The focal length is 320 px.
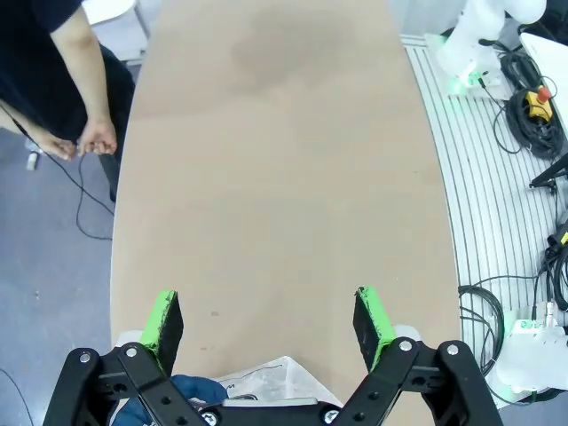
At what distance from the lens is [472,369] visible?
0.080 metres

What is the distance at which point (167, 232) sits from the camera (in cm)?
51.7

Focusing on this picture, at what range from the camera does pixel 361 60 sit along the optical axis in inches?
23.98

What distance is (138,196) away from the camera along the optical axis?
53.3 cm

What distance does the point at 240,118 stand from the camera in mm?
571

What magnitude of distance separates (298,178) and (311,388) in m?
0.341

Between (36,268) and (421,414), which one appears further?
(36,268)

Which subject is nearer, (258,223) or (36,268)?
(258,223)

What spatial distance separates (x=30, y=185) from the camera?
1483 mm

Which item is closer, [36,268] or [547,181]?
[547,181]

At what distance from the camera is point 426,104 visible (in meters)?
0.752

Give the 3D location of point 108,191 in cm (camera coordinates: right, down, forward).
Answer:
(-88.7, -13.3, 146.4)

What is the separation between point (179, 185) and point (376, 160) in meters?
0.349

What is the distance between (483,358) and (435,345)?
0.255 meters

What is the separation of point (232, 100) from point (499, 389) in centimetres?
85.6

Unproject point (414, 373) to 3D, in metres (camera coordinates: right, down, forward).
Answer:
(0.043, 0.051, 0.090)

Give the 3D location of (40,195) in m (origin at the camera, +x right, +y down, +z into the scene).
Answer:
(-1.390, -0.124, 1.464)

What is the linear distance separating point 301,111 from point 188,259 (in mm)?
332

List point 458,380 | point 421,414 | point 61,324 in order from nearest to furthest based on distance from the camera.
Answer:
point 458,380, point 421,414, point 61,324

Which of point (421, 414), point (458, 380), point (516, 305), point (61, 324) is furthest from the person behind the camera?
point (61, 324)

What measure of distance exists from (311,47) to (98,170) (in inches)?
53.79

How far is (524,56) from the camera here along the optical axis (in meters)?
0.775

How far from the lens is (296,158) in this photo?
54.9 cm
